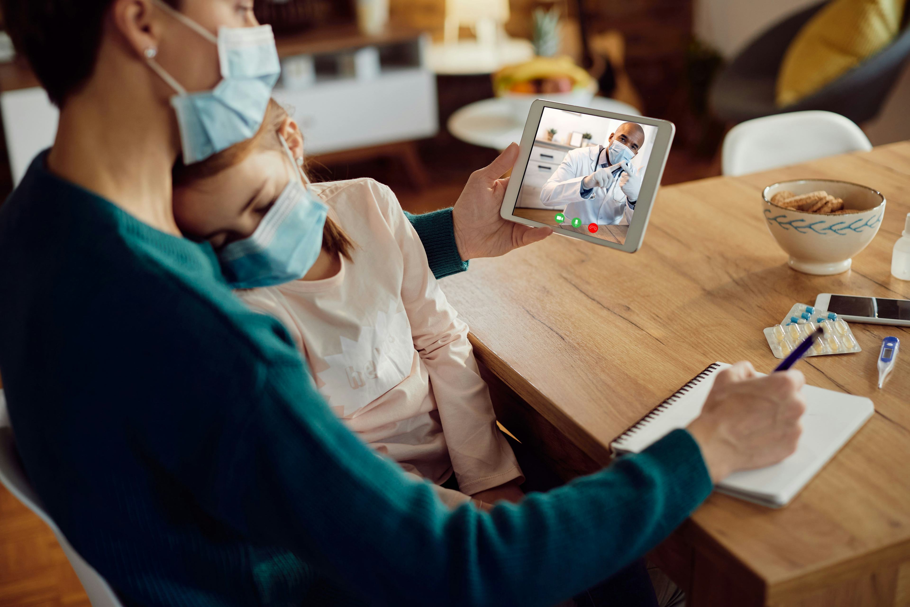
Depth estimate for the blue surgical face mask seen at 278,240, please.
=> 1.196 m
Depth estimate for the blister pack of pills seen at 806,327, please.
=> 1.413 m
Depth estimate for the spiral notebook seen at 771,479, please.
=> 1.168 m
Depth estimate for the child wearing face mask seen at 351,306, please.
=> 1.381 m
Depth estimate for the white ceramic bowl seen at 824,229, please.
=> 1.507 m
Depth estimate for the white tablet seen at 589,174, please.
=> 1.426 m
